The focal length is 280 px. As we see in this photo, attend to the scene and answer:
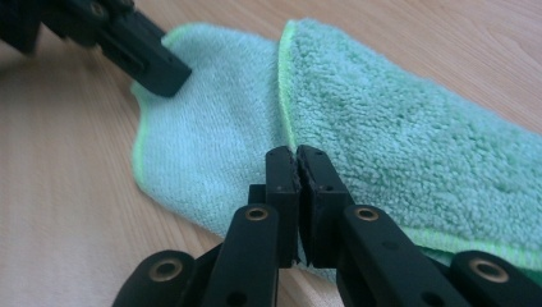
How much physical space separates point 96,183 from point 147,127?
3.7 cm

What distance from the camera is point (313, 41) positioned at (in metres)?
0.149

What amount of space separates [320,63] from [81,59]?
0.551ft

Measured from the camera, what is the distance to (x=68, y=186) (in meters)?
0.135

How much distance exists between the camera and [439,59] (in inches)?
7.29

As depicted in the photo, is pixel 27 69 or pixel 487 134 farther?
pixel 27 69

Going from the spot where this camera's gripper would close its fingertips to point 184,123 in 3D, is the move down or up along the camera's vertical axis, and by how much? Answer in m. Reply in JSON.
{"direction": "up", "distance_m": 0.022}

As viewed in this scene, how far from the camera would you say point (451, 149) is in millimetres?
106

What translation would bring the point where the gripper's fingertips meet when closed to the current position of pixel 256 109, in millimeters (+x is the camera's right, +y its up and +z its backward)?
(-16, 28, -24)

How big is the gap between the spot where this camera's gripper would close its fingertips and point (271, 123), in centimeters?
2.8

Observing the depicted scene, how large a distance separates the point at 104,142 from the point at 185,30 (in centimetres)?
7.9

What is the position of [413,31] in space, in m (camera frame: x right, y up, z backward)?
(0.106, 0.091, -0.205)

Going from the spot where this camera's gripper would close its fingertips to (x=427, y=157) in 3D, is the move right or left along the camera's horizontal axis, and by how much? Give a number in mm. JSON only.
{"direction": "right", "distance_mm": 50}

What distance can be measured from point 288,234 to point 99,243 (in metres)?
0.090

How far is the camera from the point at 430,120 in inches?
4.58

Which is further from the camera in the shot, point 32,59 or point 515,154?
point 32,59

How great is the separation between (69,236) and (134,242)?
0.098 ft

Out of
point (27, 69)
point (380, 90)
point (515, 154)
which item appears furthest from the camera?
point (27, 69)

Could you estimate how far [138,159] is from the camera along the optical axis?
0.134 m

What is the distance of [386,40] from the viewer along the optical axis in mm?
199

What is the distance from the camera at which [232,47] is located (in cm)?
15.6

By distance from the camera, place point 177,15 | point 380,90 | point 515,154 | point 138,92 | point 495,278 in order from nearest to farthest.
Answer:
point 495,278 < point 515,154 < point 380,90 < point 138,92 < point 177,15

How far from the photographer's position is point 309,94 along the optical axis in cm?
13.3

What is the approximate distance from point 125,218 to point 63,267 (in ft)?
0.095

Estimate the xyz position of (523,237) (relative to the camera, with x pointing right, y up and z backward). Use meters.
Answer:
(0.081, -0.027, -0.088)

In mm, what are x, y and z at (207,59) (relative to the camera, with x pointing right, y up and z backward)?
(-36, 54, -160)

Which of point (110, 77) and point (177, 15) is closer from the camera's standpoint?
point (110, 77)
